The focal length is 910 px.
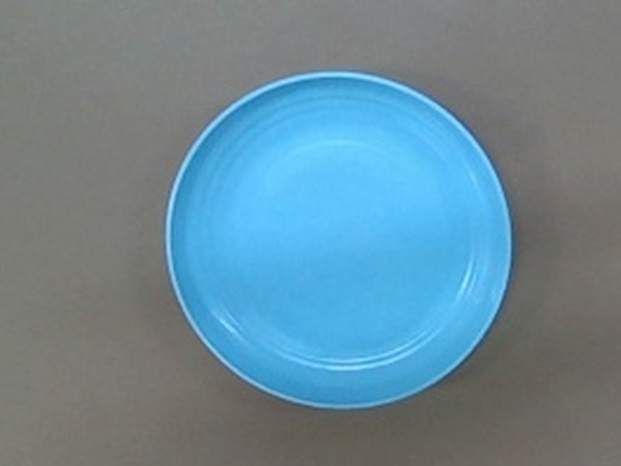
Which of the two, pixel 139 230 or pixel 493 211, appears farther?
pixel 139 230

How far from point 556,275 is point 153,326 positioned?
24.8cm

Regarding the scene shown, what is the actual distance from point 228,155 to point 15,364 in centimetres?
19.2

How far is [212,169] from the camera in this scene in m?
0.534

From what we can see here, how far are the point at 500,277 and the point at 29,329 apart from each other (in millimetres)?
289

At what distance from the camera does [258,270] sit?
550 millimetres

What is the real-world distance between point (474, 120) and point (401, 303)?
0.116m

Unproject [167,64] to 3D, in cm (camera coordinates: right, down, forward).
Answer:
(-7.8, -9.3, 53.4)

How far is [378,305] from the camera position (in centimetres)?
54.8

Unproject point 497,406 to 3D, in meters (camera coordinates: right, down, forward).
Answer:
(0.119, 0.110, 0.561)

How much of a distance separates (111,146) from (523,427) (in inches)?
11.93

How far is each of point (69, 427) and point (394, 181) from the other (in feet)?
0.854

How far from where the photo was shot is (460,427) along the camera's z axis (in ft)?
1.855

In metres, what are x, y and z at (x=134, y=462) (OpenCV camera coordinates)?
(-0.113, 0.149, 0.589)

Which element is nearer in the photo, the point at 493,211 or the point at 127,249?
the point at 493,211

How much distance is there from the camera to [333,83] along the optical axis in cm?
51.5

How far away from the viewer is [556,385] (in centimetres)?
55.4

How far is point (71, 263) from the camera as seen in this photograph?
56.4 centimetres

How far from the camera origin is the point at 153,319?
0.568m

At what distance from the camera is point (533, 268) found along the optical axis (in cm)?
54.0
